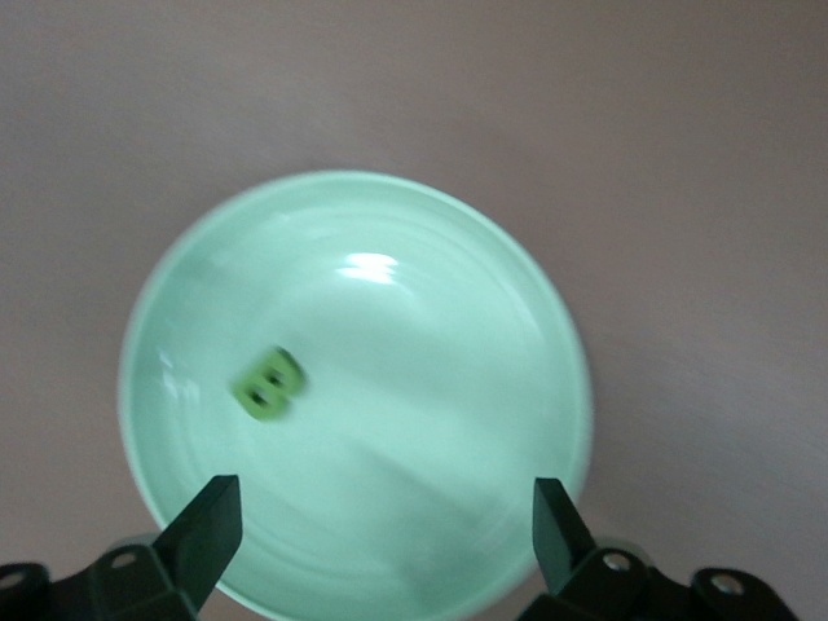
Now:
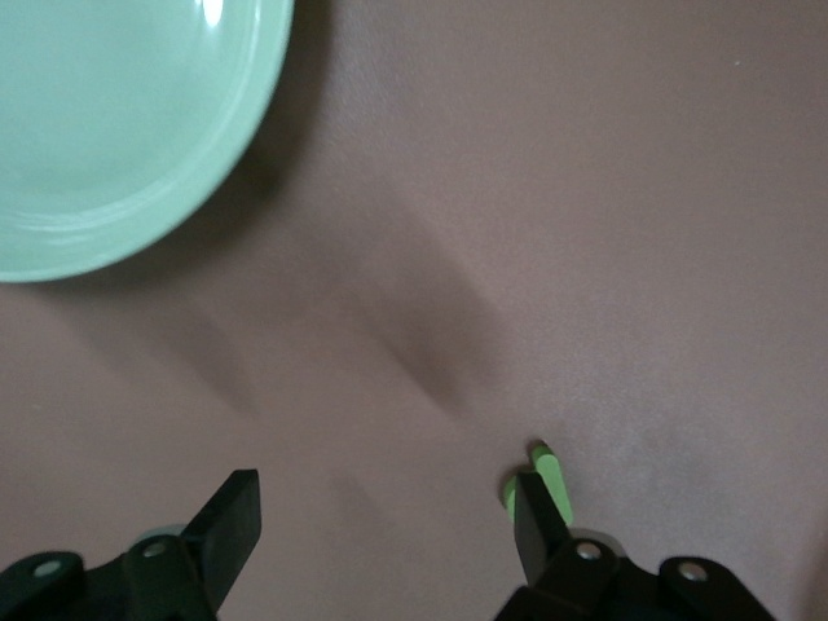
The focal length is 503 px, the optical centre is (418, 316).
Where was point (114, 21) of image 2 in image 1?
[421, 400]
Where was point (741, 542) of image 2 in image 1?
out of view
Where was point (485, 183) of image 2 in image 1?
[735, 422]
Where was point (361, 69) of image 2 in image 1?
[612, 372]
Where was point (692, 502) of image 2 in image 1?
out of view
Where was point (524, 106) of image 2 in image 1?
[748, 357]
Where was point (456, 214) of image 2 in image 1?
[719, 452]
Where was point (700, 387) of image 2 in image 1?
out of view
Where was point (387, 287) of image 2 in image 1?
[681, 524]
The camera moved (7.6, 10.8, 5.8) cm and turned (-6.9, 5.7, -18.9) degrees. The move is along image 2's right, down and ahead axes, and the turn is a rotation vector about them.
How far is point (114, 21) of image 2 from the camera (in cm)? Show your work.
In image 1: (421, 400)
Lens distortion: small
With the camera's turn undone = (421, 400) rotated by (6.9, -5.7, 18.9) degrees = (355, 328)
Parallax in y = 328 - 21 = 307 px
Pixels from centre = 328 - 316 = 12 px
Depth = (focal length × move down - pixels from centre × move ahead) / parallax = (503 × 10.8 - 12 × 5.8) / 307 = (5432.4 - 69.6) / 307 = 5362.8 / 307 = 17.5 cm
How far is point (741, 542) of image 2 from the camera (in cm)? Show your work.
In image 1: out of view, so can't triangulate
Estimated depth ≈ 20.5 cm
